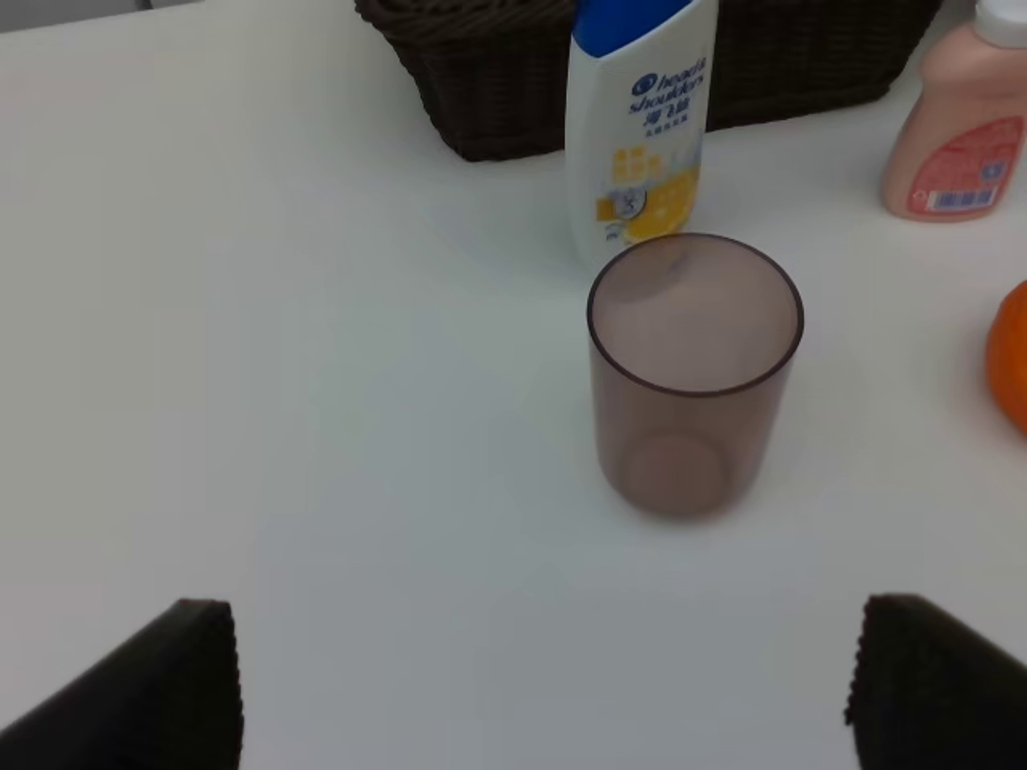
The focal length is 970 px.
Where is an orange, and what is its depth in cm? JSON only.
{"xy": [1011, 353], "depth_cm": 38.7}
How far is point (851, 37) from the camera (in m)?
0.48
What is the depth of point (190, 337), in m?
0.46
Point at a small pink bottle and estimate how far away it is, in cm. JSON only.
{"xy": [960, 122], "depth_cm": 42.9}
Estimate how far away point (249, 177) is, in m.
0.52
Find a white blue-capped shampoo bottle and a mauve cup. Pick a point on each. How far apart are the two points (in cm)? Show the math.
White blue-capped shampoo bottle: pixel (641, 122), depth ≈ 36.7 cm
Mauve cup: pixel (692, 372), depth ≈ 36.9 cm
Gap across the image ≈ 9.6 cm
Depth gap = 36.9 - 36.7 = 0.2 cm
Straight-line distance = √(gap across the image² + depth gap²) = √(9.6² + 0.2²) = 9.6 cm
